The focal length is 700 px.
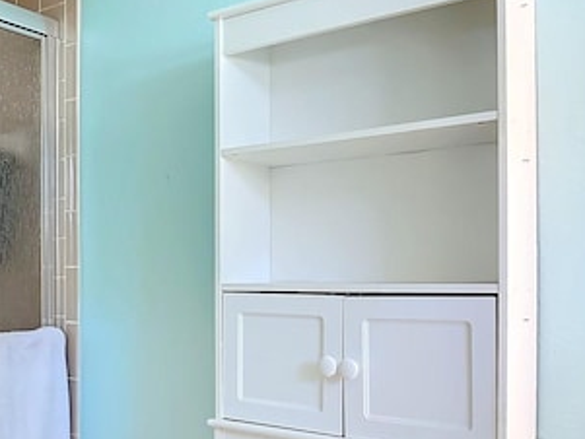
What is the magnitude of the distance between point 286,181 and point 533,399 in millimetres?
672

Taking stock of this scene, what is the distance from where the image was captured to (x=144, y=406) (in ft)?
5.68

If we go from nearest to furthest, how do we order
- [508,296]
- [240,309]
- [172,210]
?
[508,296] < [240,309] < [172,210]

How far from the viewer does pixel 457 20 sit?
140 centimetres

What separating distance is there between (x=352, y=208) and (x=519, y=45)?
0.44 m

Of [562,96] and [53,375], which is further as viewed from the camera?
[53,375]

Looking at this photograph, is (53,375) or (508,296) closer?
(508,296)

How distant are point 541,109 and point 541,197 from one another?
15cm

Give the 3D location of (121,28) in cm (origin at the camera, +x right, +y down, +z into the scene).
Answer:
(-45, -50, 187)

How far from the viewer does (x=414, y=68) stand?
1.44 m

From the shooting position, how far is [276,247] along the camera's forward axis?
1.57 metres

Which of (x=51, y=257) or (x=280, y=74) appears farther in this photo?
(x=51, y=257)

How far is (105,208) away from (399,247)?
0.83 metres

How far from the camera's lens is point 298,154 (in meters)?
1.45

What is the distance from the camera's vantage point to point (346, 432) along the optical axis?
124 cm

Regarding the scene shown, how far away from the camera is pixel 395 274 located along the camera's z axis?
56.0 inches

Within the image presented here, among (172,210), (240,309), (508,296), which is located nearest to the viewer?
(508,296)

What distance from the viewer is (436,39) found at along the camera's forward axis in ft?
4.67

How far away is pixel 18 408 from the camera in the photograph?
1668 millimetres

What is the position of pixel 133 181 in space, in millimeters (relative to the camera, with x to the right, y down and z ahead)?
(-415, -96, 1807)

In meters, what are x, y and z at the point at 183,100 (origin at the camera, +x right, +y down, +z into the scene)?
(-0.27, -0.29, 1.74)

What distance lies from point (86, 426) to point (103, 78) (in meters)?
0.94

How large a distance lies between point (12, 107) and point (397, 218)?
1.07m
